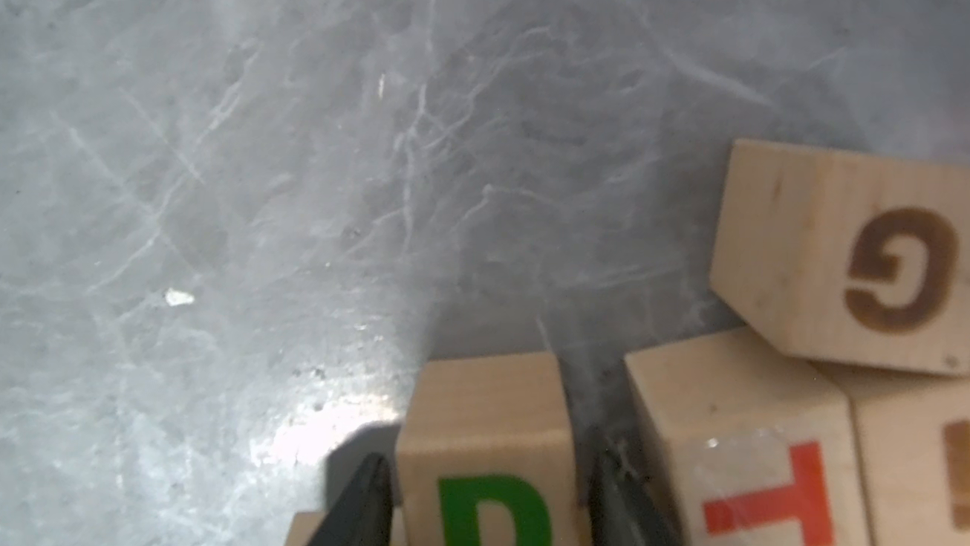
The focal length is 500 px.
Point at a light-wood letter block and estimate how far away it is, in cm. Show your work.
Location: (857, 255)
Endpoints: (849, 362), (874, 156)
Span in pixels = sqrt((874 - 849)^2 + (362 - 156)^2) = 208 px
Actual span ≈ 2.9 cm
Depth = focal length * actual span / span in pixels = 500 * 2.9 / 208 = 7.0 cm
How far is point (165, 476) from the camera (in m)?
0.117
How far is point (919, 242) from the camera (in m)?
0.074
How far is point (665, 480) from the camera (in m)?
0.085
